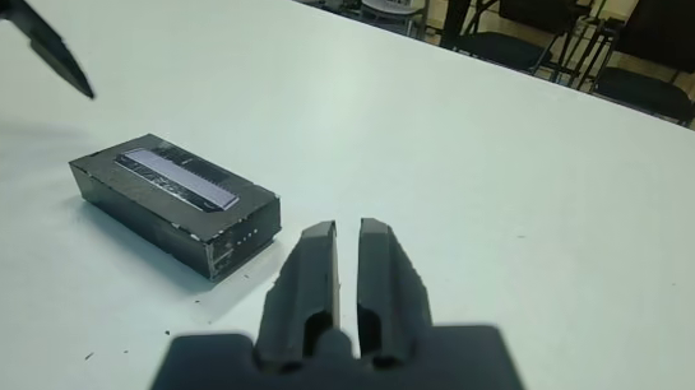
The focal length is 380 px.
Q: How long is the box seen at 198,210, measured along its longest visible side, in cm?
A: I'd put the box seen at 198,210 at 11.4cm.
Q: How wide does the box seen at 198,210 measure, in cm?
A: The box seen at 198,210: about 6.0cm.
